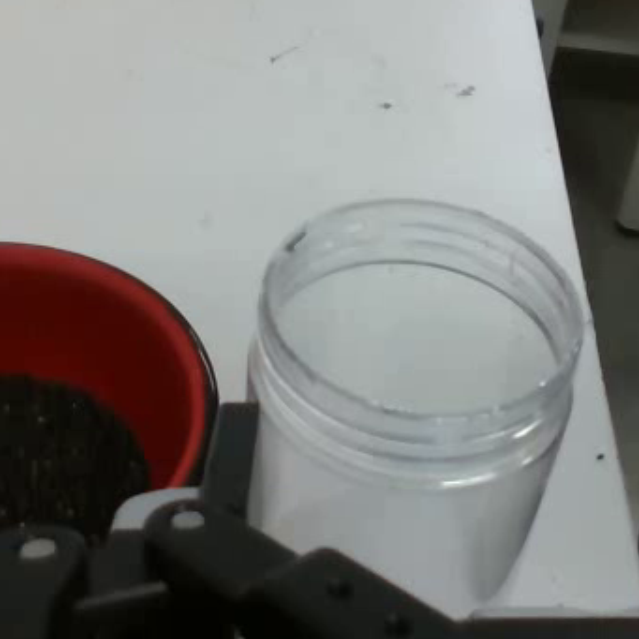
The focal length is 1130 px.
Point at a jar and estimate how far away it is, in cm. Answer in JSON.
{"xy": [413, 356], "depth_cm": 23.9}
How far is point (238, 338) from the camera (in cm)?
45.2
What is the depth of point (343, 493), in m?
0.201
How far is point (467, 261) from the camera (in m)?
0.234
